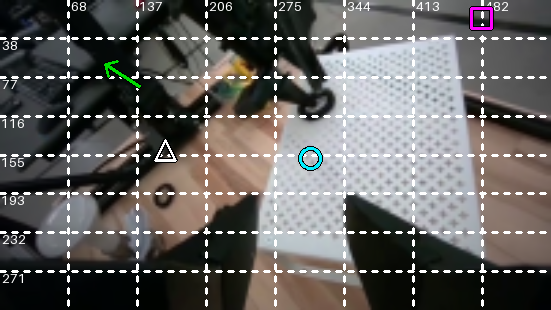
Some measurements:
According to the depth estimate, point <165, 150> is 66.8 centimeters from the camera.
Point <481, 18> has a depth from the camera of 178.7 centimeters.
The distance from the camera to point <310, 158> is 35.2 centimeters.
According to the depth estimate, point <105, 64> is 50.1 centimeters from the camera.
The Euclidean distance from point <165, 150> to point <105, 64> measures 22.9 centimeters.
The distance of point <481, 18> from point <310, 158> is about 212.2 centimeters.
